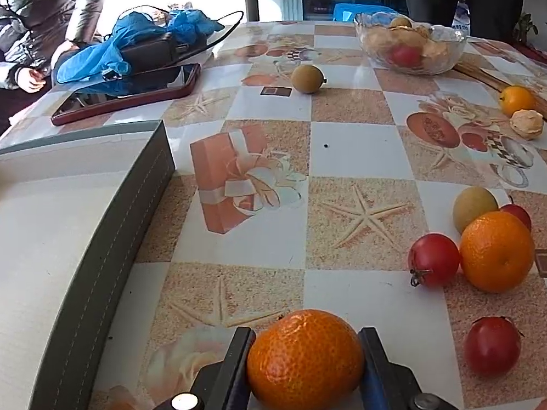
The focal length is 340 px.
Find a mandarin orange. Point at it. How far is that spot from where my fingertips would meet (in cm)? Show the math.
Where the fingertips would meet: at (303, 342), depth: about 13.1 cm
Mandarin orange: at (305, 362), depth: about 9.0 cm
Forward = object depth - fingertip depth = 9.0 - 13.1 = -4.1 cm
Right of the fingertips: about 0.0 cm
Down from the fingertips: about -0.5 cm
Total distance = sqrt(forward^2 + right^2 + down^2) = sqrt((-4.1)^2 + 0.0^2 + (-0.5)^2) = 4.1 cm
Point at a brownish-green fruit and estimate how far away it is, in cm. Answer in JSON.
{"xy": [474, 208], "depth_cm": 15.0}
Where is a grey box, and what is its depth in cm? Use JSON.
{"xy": [105, 258], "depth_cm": 12.3}
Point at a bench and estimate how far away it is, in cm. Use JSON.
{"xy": [355, 138], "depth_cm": 21.7}
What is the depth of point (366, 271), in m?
0.15
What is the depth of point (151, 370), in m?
0.12
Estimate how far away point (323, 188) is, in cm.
18.5
